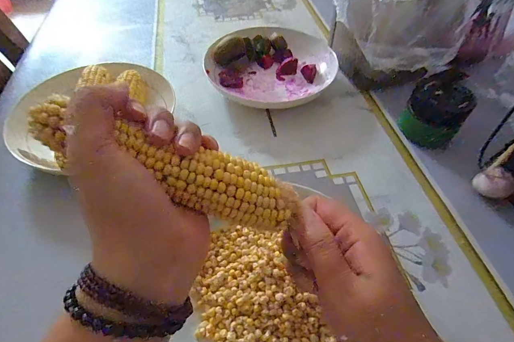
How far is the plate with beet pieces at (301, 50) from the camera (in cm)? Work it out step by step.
Opposite edges: (202, 66), (338, 66)
Real size: about 22.2 cm
Apparent size = 338 - 202 = 136 px
Focal length: about 300 px
Distance from the camera = focal length * real size / apparent size = 300 * 22.2 / 136 = 49.0 cm
